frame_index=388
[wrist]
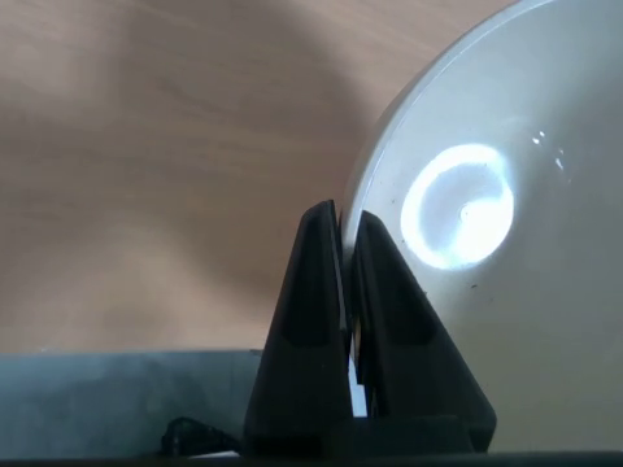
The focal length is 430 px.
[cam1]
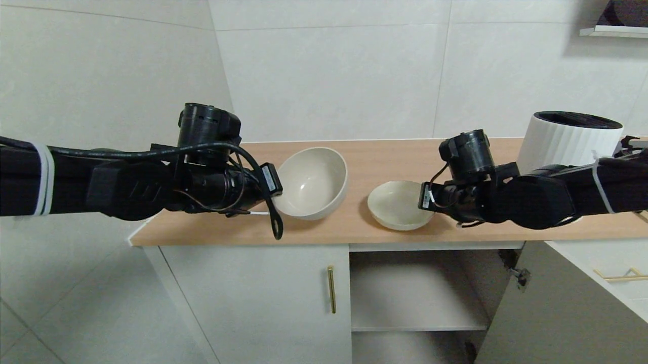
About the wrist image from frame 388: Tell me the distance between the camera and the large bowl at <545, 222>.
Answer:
6.7in
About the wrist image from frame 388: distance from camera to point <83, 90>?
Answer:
6.5in
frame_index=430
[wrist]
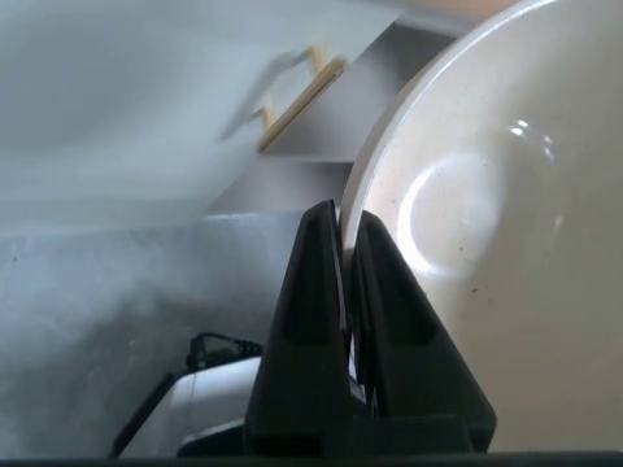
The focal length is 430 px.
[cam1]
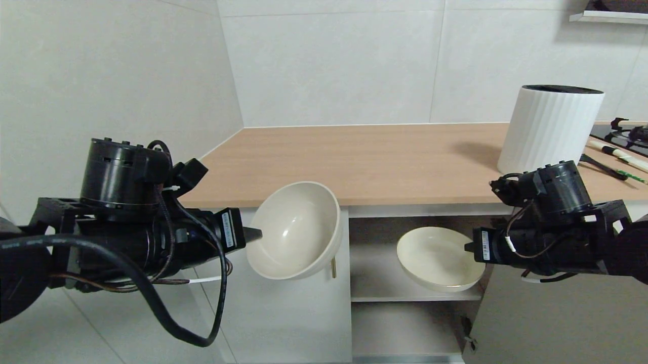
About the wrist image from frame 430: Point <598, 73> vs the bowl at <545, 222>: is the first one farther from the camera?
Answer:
No
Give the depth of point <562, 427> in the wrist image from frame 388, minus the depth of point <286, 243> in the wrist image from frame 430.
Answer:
-33.9in
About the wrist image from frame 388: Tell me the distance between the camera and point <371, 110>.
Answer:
9.7in
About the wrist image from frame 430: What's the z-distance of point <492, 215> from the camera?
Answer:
6.5in
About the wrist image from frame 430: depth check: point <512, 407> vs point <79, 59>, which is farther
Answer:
Point <79, 59>
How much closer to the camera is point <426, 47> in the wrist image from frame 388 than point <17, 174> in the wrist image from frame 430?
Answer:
3.7in
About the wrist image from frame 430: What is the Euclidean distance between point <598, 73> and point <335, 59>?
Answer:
7.2in
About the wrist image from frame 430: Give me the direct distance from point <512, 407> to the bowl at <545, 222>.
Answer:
2.8in
